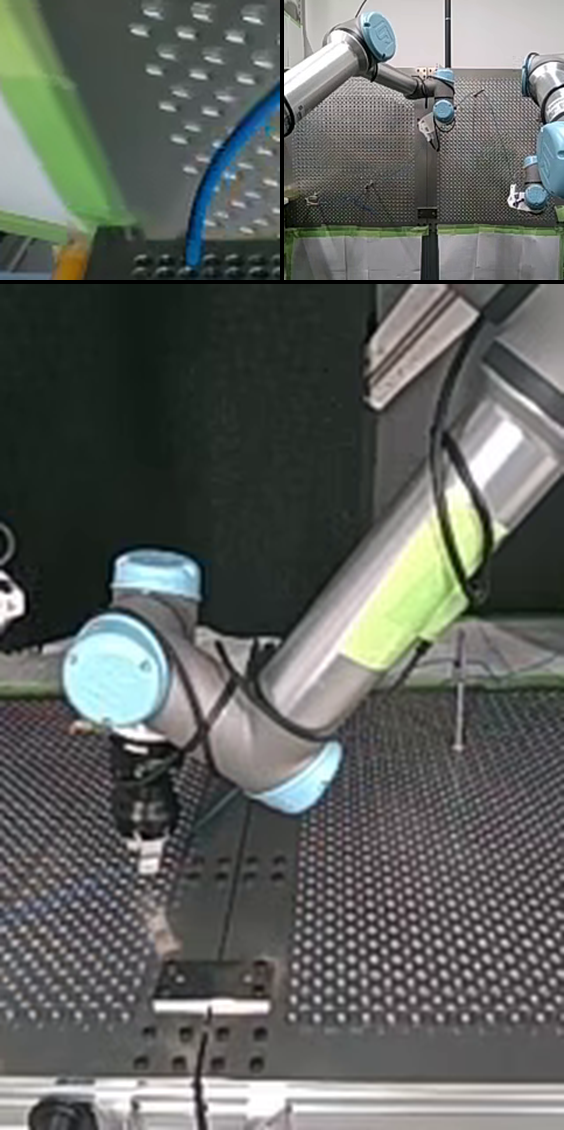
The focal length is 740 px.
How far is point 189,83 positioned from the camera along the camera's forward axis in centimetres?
30.0

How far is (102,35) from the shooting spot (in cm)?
30.1

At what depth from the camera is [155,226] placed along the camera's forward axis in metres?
0.395

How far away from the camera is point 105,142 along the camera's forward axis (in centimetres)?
35.6

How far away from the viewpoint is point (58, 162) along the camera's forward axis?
0.388 metres

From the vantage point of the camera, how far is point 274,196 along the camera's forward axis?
0.331 metres

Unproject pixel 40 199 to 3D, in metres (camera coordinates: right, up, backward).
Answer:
(-0.056, -0.034, -0.431)

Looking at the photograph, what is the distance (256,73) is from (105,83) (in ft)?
0.241

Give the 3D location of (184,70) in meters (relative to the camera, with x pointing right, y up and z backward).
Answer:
(0.018, 0.027, -0.295)

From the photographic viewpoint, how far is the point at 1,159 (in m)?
0.414

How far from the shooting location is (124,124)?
339 mm

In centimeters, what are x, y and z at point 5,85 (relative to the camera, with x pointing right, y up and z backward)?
(-6.2, 2.5, -35.4)

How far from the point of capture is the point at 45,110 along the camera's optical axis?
356mm

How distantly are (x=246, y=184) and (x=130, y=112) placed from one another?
6.1 cm
